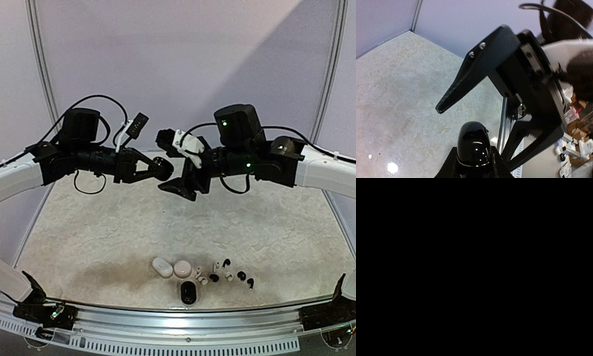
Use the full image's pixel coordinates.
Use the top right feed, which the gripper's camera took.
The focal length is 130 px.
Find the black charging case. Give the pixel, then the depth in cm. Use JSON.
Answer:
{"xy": [472, 146], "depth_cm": 7.4}

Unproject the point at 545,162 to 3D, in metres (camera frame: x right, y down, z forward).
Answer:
(0.357, 0.372, 0.480)

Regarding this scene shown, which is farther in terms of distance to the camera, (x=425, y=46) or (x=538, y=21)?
(x=425, y=46)

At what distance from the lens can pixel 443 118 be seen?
42.5 cm

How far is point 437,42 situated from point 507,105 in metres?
0.58

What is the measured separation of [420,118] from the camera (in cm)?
38.5

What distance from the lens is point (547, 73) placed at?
0.352ft

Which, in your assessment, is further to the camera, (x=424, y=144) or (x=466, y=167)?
(x=424, y=144)

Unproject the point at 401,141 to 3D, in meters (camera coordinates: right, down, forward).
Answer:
(-0.211, 0.160, 0.307)

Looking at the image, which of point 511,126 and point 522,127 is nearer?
point 522,127

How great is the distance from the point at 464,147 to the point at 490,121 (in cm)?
45.7

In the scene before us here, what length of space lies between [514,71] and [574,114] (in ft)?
2.53

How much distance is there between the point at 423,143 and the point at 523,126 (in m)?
0.31

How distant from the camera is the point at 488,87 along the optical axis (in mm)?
661

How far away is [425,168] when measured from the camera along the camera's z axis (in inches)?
11.33

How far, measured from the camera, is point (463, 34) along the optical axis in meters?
0.70

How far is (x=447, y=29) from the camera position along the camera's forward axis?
70.3 centimetres

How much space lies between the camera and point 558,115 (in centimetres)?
10.4
